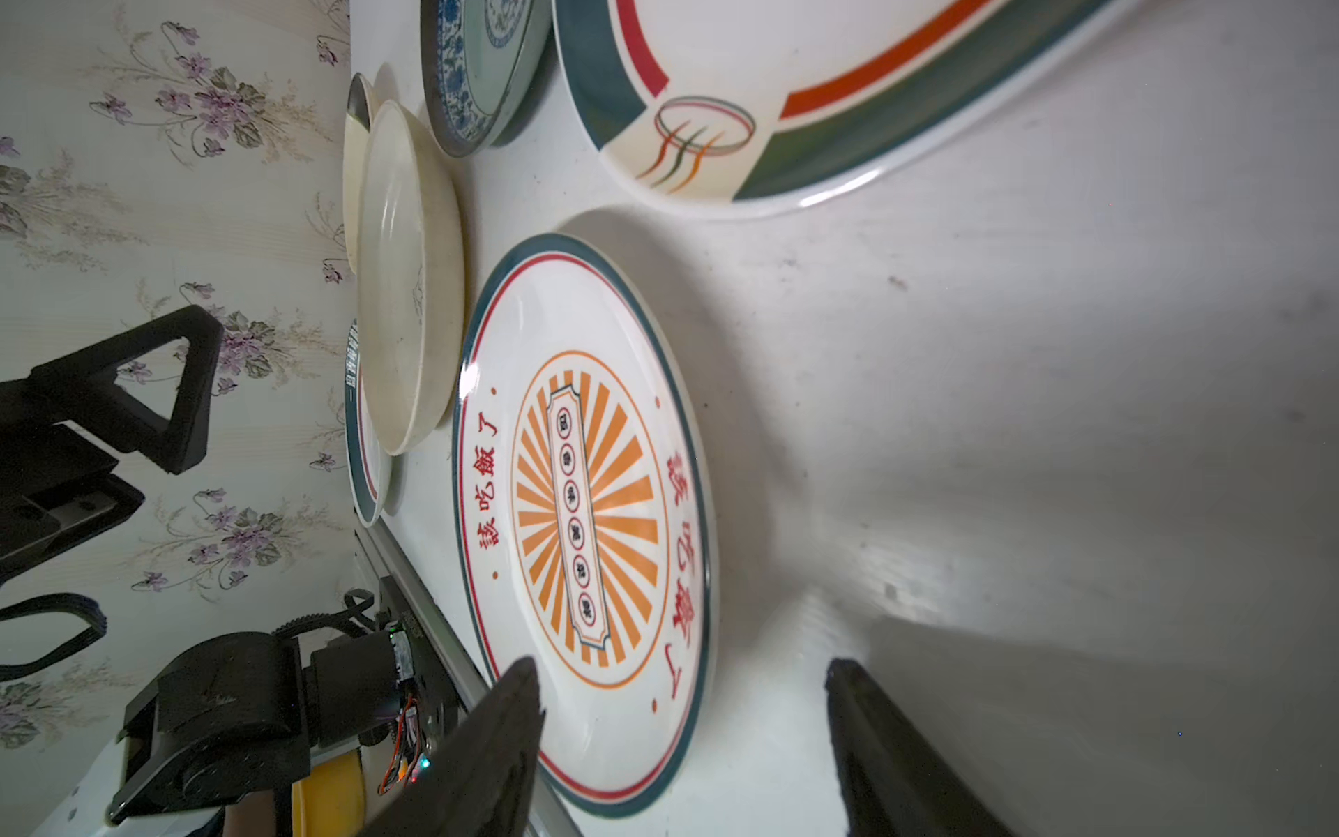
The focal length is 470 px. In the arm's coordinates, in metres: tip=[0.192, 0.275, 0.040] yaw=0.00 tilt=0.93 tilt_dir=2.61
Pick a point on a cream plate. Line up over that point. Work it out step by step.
Cream plate: pixel (583, 498)
Spot straight below the gripper: (769, 630)
Gap right in the picture ≈ -0.079 m
Gap up in the picture ≈ 0.019 m
Picture right, in the arm's axes = (cos(yaw), sin(yaw)) = (cos(0.00), sin(0.00)) = (1.000, 0.000)
Picture up, in the arm's axes = (-sin(yaw), cos(yaw)) = (0.000, 1.000)
Move = gap right * picture right + gap up * picture up = -0.079 * (1.000, 0.000) + 0.019 * (0.000, 1.000) = (-0.079, 0.019) m
Target = tip + move = (0.192, 0.275) + (-0.079, 0.019) = (0.113, 0.294) m
Length of the move = sqrt((-0.079)^2 + 0.019^2) = 0.081 m
Lined up to begin with (within 0.02 m)? 0.081 >= 0.02, so no
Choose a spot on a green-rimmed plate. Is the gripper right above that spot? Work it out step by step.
Green-rimmed plate: pixel (750, 106)
Spot straight below the gripper: (769, 630)
Gap right in the picture ≈ 0.002 m
Gap up in the picture ≈ 0.112 m
Picture right, in the arm's axes = (cos(yaw), sin(yaw)) = (cos(0.00), sin(0.00)) = (1.000, 0.000)
Picture up, in the arm's axes = (-sin(yaw), cos(yaw)) = (0.000, 1.000)
Move = gap right * picture right + gap up * picture up = 0.002 * (1.000, 0.000) + 0.112 * (0.000, 1.000) = (0.002, 0.112) m
Target = tip + move = (0.192, 0.275) + (0.002, 0.112) = (0.194, 0.387) m
Length of the move = sqrt(0.002^2 + 0.112^2) = 0.112 m
Lined up (within 0.02 m)? 0.112 >= 0.02, so no
